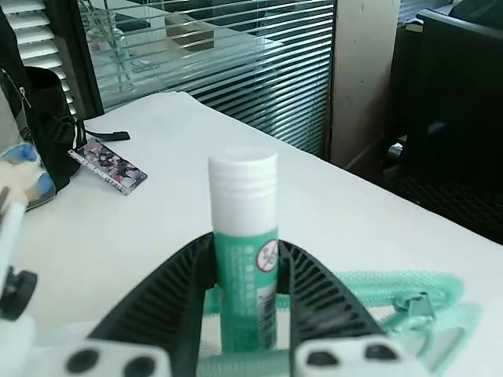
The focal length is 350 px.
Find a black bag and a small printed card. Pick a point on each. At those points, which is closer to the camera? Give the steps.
Black bag: at (39, 109), depth ~ 43.8 cm
Small printed card: at (106, 166), depth ~ 51.4 cm
Depths: 43.8 < 51.4
Closer to the camera: black bag
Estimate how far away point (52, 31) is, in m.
0.590
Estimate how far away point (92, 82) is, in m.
0.661
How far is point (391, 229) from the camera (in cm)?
46.3
